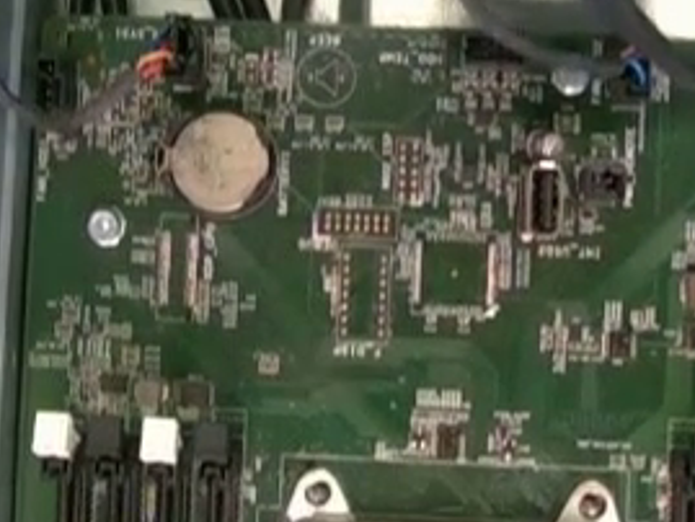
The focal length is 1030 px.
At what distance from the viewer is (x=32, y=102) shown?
0.703 feet

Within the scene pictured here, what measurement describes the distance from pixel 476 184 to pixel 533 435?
53mm

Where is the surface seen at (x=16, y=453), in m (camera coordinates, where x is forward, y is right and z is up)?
(0.218, -0.068, -0.040)

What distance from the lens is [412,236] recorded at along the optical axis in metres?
0.21

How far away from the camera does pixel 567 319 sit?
21.1 centimetres

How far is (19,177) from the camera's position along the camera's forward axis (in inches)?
8.45

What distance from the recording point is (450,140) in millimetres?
212

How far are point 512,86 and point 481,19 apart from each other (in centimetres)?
1.8

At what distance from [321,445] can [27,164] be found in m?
0.09

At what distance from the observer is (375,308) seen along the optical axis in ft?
0.70

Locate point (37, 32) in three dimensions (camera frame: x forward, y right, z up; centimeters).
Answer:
(21.7, -6.5, 4.8)

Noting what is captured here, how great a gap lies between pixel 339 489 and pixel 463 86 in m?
0.09

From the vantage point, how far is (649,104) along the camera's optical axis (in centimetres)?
20.9

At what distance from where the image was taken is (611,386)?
0.691 feet

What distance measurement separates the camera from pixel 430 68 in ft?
0.70

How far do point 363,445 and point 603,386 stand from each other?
0.168ft

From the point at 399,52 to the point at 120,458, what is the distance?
9.9 centimetres

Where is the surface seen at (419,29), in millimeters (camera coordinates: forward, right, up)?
(213, 15, 49)
